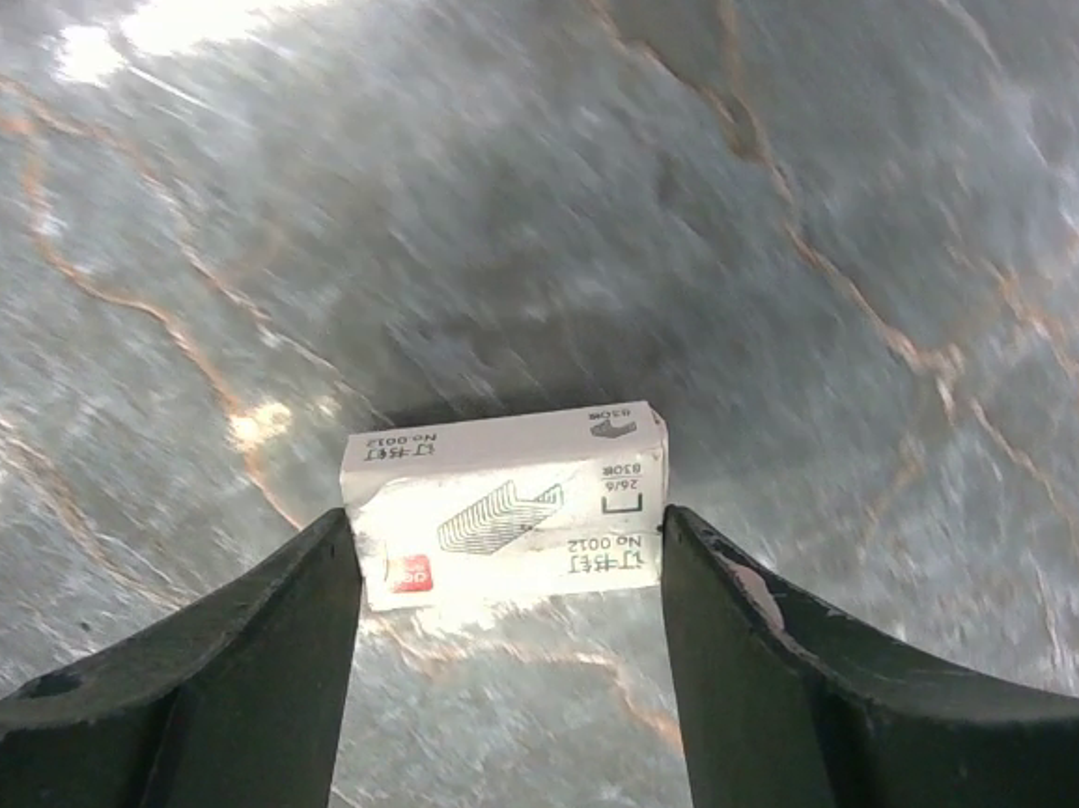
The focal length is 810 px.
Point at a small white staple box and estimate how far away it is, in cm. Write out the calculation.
Pixel: (503, 508)
Opposite edges: (353, 527), (664, 491)
Apparent size = √((664 - 353)² + (527 - 491)²) = 313 px
True size ≈ 5.3 cm
Depth = focal length × true size / apparent size = 810 × 5.3 / 313 = 13.7 cm
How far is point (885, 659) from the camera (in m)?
0.080
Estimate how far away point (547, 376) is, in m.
0.149
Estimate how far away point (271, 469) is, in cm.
15.7
